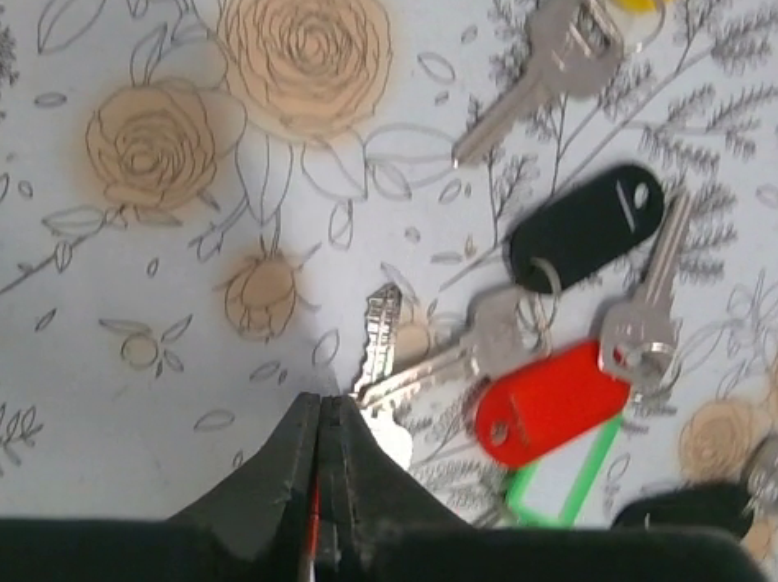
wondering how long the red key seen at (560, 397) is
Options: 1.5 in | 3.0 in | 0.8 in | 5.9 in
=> 1.5 in
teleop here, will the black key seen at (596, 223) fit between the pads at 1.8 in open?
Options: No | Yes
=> Yes
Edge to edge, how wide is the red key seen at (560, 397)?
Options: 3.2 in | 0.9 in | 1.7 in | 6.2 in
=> 0.9 in
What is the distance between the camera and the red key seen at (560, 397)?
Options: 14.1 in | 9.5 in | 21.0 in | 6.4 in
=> 6.4 in
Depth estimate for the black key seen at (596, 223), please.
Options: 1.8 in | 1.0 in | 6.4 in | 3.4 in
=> 6.4 in
